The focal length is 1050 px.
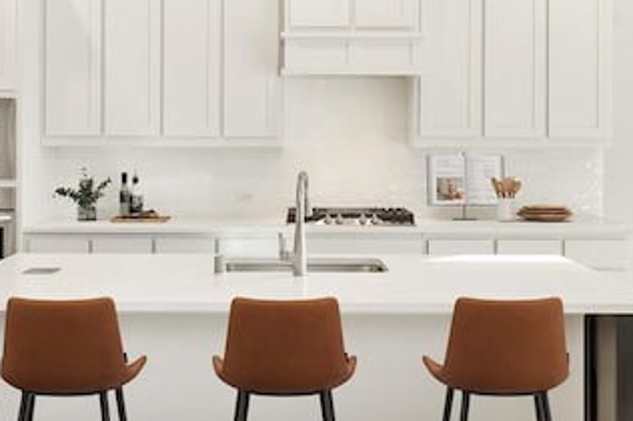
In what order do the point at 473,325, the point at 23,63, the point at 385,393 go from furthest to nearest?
1. the point at 23,63
2. the point at 385,393
3. the point at 473,325

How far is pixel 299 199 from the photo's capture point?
3.81m

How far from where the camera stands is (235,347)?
3.03 m

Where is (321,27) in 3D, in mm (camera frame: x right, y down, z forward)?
(28, -1075, 6139)

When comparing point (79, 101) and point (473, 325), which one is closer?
point (473, 325)

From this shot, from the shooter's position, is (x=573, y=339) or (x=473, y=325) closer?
(x=473, y=325)

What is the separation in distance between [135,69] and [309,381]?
3728mm

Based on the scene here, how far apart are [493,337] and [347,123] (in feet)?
12.5

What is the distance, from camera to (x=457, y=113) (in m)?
6.42

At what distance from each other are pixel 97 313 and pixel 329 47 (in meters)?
3.50

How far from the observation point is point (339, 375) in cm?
306

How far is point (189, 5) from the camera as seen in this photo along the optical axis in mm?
6318

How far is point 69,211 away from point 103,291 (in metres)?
3.43

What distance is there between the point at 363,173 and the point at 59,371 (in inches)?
155

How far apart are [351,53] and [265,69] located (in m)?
0.54

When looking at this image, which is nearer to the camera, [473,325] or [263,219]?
[473,325]

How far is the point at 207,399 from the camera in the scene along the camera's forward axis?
11.8 feet

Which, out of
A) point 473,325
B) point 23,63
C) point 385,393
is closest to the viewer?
point 473,325

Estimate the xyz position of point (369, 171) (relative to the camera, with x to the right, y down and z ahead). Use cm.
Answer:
(34, -25, 676)

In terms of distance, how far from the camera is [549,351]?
3.07m

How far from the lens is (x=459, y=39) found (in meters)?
6.39

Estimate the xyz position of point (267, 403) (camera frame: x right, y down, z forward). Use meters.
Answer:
(-0.17, 0.66, 3.60)

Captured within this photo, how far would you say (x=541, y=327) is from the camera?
3056mm
